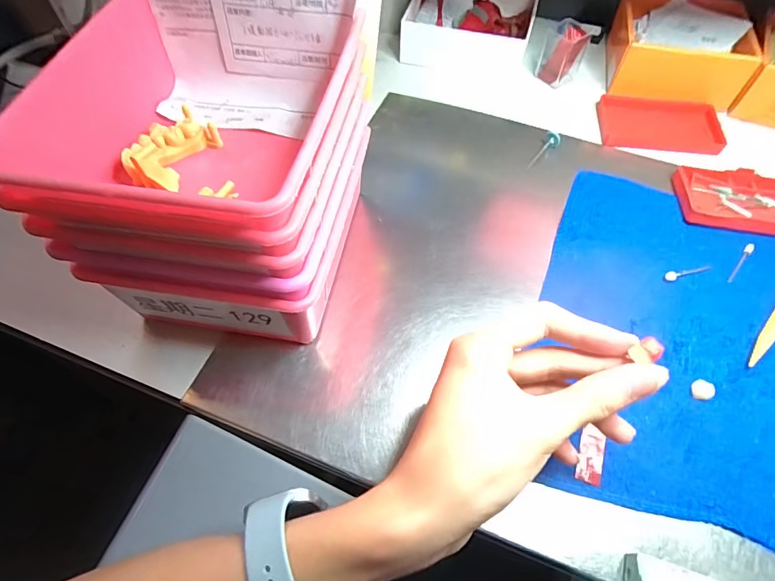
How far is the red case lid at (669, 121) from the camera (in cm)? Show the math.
Endpoints: (597, 119), (722, 129)
True span ≈ 12.2 cm
Span in the image = sqrt((722 - 597)^2 + (129 - 119)^2) = 125 px
Focal length ≈ 440 px
Depth = focal length * true span / span in the image = 440 * 12.2 / 125 = 42.9 cm
